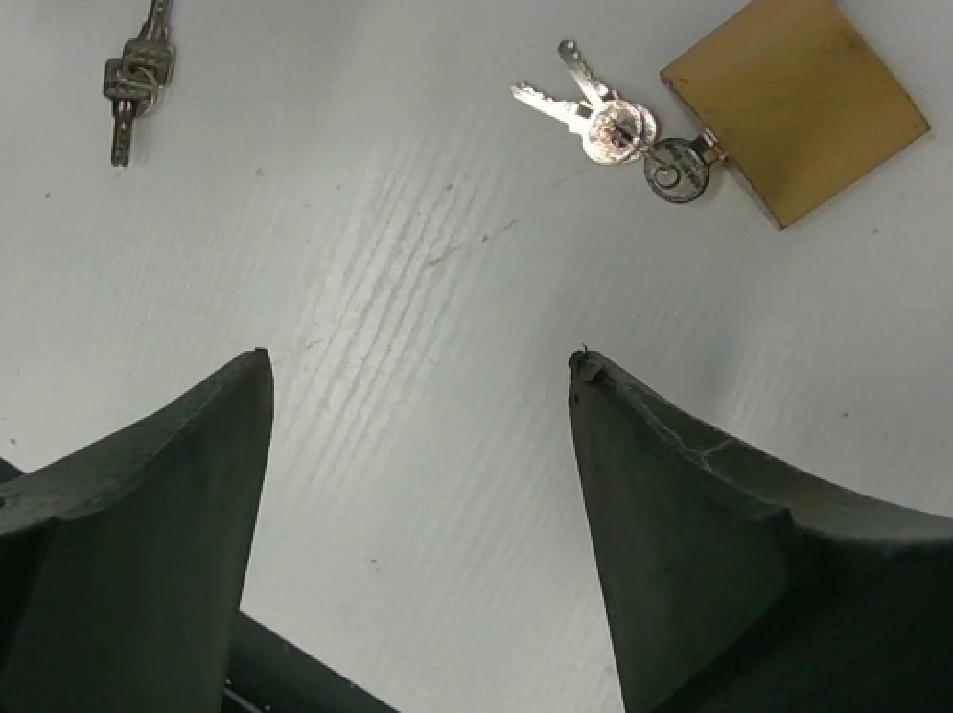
What forward distance along the tool axis separates the fingertips from the brass padlock at (794, 100), in m? Format: JSON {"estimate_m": 0.082}
The brass padlock at (794, 100): left or right of the hand? Format: JSON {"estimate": "right"}
Give me the side offset to the small key at (614, 129), measured from the fingertips. Measure in m. Format: JSON Use signs: + is right. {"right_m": 0.058}
Along the approach axis, how far is the small key at (614, 129) ahead of the jaws, in m? Format: JSON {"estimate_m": 0.097}
